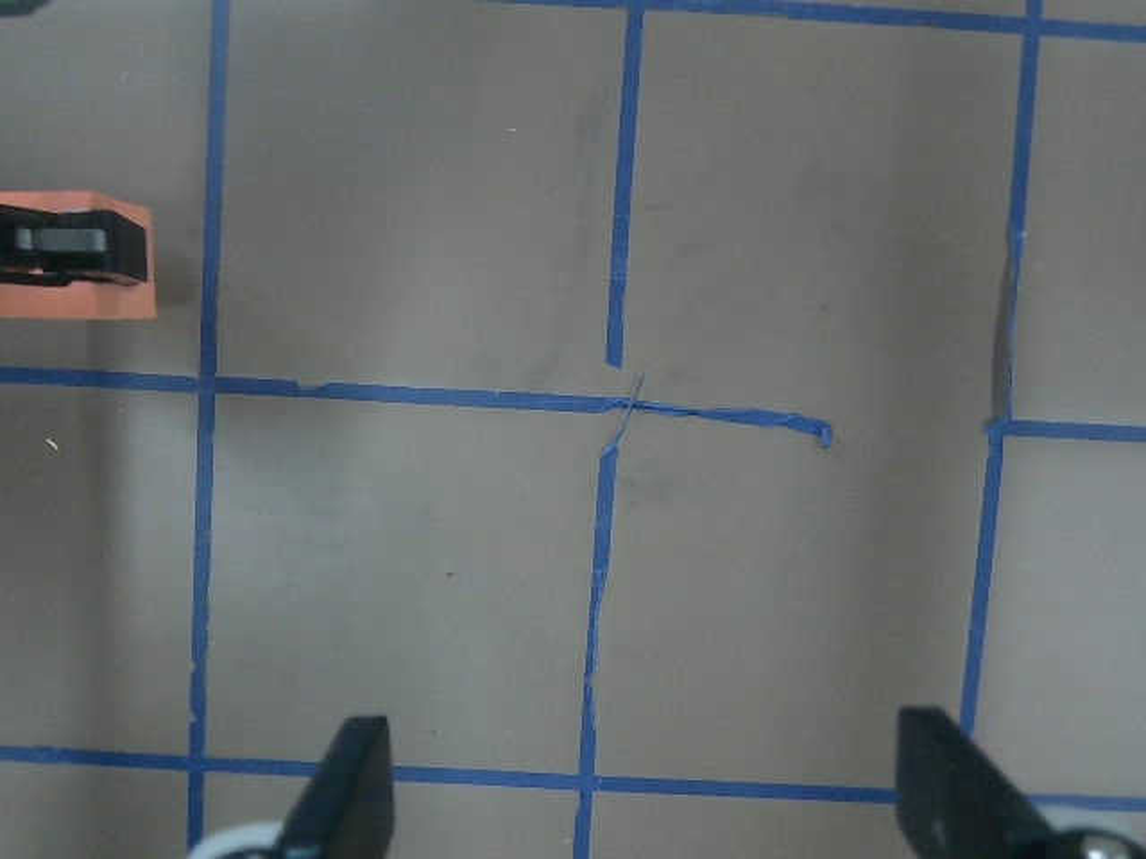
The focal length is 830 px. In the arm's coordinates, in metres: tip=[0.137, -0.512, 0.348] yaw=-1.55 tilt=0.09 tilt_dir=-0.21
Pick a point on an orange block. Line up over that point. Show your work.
Orange block: at (81, 299)
Spot straight below the gripper: (590, 520)
Offset right in the picture ~ -0.235 m
Offset up in the picture ~ 0.123 m
Picture right, in the arm's axes = (cos(yaw), sin(yaw)) = (cos(-1.55), sin(-1.55)) = (0.021, -1.000)
Picture up, in the arm's axes = (-sin(yaw), cos(yaw)) = (1.000, 0.021)
Move = offset right * picture right + offset up * picture up = -0.235 * (0.021, -1.000) + 0.123 * (1.000, 0.021) = (0.118, 0.238) m
Target = tip + move = (0.137, -0.512) + (0.118, 0.238) = (0.255, -0.274) m
Distance to move = sqrt(0.118**2 + 0.238**2) = 0.266 m
Already lined up (within 0.02 m)? 0.266 >= 0.02, so no
